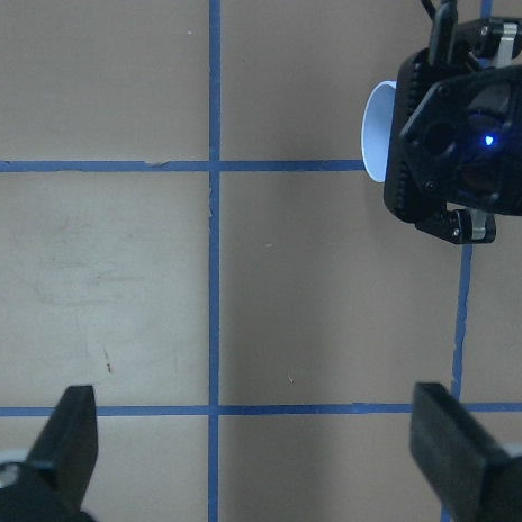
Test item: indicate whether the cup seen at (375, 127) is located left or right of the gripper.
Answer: right
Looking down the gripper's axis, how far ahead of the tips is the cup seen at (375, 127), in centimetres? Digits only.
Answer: 30.5
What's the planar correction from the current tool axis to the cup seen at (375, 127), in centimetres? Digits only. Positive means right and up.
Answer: 11.4, 9.5
